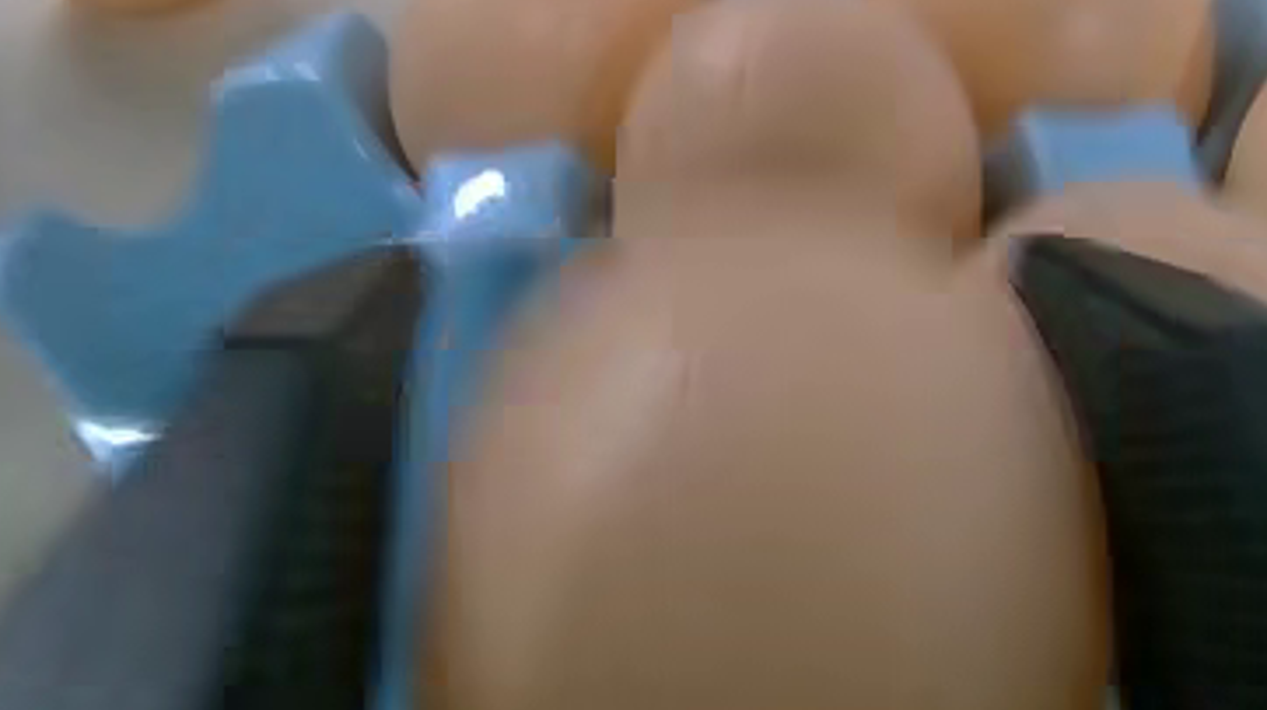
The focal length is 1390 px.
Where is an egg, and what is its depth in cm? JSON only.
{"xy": [761, 697], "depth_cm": 7.1}
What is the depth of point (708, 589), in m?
0.072
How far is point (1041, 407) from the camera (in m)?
0.084
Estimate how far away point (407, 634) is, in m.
0.082
